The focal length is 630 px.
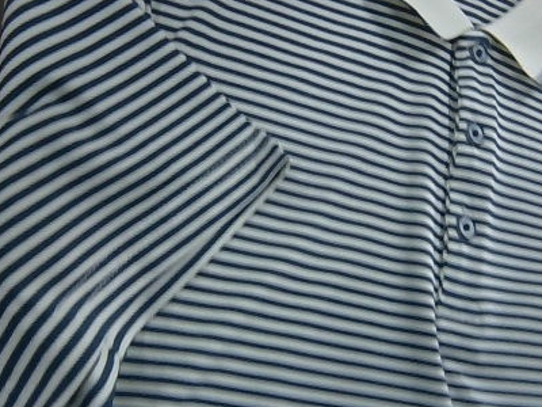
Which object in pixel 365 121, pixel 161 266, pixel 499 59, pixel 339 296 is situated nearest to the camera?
pixel 161 266

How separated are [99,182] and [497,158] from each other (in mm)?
202

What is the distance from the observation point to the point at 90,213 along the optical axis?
0.771 feet

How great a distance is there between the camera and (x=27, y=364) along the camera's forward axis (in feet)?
0.68

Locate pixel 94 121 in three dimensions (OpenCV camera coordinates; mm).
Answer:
(-67, -31, 246)

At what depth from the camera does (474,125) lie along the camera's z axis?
316 mm

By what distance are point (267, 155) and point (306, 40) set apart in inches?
2.60

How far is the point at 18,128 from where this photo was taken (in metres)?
0.23

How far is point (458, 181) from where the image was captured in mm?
309

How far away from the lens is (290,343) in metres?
0.26

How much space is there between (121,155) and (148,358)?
3.05 inches

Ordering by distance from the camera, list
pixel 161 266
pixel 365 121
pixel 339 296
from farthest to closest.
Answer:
1. pixel 365 121
2. pixel 339 296
3. pixel 161 266

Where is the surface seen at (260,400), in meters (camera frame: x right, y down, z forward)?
(-0.004, 0.078, 0.254)

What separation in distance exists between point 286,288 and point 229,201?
0.144 feet

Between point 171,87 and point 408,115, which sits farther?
point 408,115

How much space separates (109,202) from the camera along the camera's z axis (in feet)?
0.79

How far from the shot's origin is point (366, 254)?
0.933 feet

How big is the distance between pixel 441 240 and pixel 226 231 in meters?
0.11

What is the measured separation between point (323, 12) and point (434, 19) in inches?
2.35

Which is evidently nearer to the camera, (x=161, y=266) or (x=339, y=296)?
(x=161, y=266)

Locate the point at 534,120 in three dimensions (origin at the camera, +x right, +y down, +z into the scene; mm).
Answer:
(148, -47, 342)

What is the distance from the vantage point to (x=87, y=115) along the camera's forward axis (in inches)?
9.65

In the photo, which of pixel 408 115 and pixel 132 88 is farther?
pixel 408 115
